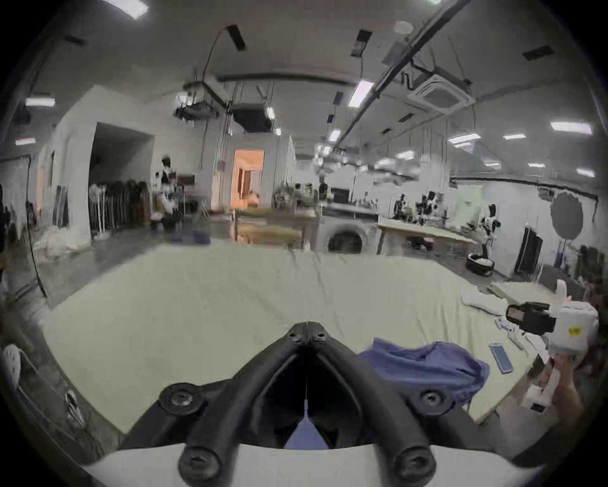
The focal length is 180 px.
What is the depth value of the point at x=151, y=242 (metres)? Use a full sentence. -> The z-distance from the camera to the point at x=151, y=242 is 2.33 m.
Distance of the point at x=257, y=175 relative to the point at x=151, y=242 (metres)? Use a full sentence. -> distance from the point at x=151, y=242 to the point at x=257, y=175 is roughly 4.74 m
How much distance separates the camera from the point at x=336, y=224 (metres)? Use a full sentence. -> The camera is separated from the point at x=336, y=224 by 1.68 m.
